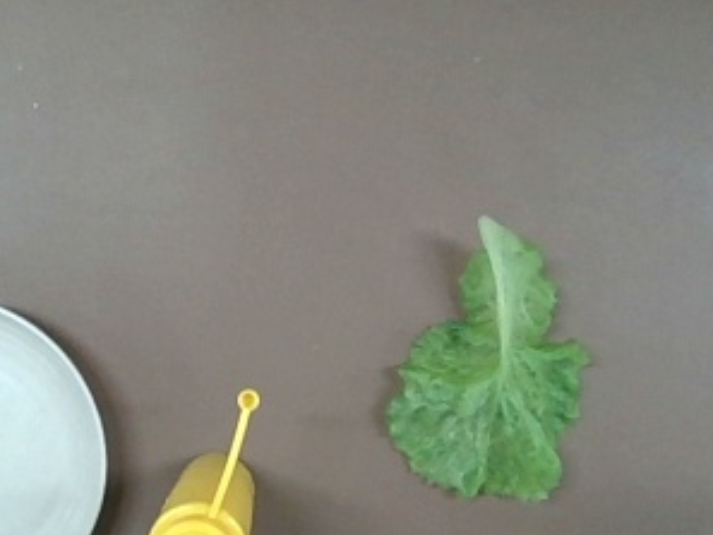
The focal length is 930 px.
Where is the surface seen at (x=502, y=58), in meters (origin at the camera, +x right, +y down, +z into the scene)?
(0.086, -0.123, 0.579)

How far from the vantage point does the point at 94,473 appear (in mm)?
544

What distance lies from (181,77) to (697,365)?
36.1 cm

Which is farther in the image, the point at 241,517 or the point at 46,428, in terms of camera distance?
the point at 46,428

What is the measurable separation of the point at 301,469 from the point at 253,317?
0.099 m

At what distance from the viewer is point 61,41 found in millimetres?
565

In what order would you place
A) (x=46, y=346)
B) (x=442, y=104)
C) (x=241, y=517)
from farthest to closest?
(x=442, y=104), (x=46, y=346), (x=241, y=517)

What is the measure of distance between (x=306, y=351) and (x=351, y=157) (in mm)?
121

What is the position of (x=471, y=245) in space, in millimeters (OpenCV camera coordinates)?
(69, -12, 577)

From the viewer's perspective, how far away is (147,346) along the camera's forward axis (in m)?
0.566

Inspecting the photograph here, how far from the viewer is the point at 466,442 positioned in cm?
55.9

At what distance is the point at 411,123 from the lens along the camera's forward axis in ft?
1.888

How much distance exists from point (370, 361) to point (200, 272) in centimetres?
11.8

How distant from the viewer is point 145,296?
1.857 feet

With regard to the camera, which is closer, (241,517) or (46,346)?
(241,517)

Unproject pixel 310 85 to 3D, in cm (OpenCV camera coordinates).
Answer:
(-2.8, -10.8, 57.2)

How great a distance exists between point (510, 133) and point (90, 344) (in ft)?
0.939

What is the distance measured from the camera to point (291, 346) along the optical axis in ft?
1.872

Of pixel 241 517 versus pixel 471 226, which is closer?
pixel 241 517

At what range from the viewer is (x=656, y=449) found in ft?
1.907

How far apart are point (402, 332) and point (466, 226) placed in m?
0.075

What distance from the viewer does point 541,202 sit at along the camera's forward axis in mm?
580

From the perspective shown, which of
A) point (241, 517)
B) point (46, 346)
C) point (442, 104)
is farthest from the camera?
point (442, 104)
